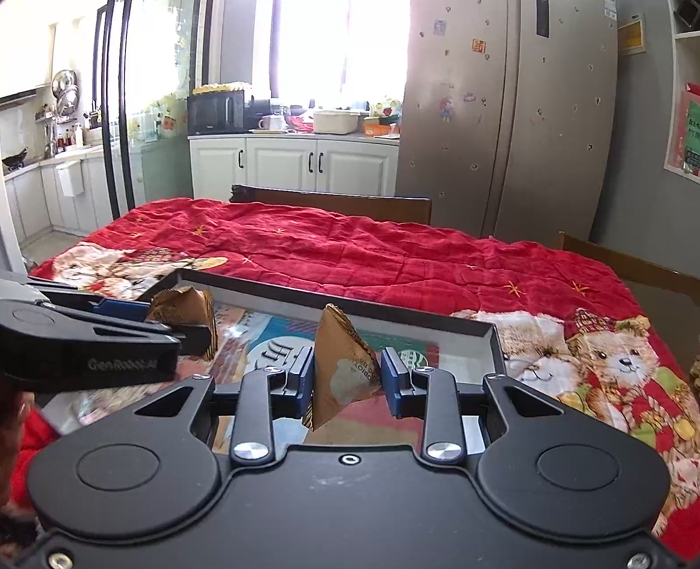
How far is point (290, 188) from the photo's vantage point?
71.09 inches

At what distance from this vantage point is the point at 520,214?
1215 mm

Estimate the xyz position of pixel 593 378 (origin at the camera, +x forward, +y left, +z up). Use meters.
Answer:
(0.249, -0.240, -0.094)

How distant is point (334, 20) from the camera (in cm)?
164.2

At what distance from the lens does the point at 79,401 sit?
0.183 meters

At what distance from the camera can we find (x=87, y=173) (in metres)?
1.923

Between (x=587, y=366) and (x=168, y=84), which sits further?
(x=168, y=84)

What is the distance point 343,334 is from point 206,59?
99.57 inches

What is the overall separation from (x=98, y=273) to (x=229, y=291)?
243 millimetres

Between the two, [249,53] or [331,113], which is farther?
[249,53]

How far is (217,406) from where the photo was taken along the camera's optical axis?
8.3 centimetres

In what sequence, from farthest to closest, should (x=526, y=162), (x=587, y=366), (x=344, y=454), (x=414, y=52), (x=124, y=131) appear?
(x=124, y=131), (x=526, y=162), (x=414, y=52), (x=587, y=366), (x=344, y=454)

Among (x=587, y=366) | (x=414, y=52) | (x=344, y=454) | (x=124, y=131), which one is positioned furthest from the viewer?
(x=124, y=131)

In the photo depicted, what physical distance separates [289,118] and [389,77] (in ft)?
2.238

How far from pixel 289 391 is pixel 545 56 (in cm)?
143.2

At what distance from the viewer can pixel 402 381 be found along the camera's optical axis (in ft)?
0.331

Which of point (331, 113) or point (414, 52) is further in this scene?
point (331, 113)

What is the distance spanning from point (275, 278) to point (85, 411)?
0.260 meters

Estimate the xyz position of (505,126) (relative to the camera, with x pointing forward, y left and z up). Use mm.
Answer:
(1074, -608, 612)

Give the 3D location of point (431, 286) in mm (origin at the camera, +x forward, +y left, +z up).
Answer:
(385, -97, -3)

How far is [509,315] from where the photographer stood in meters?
0.331

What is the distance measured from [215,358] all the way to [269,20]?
2.417 metres

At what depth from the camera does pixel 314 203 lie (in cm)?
72.5
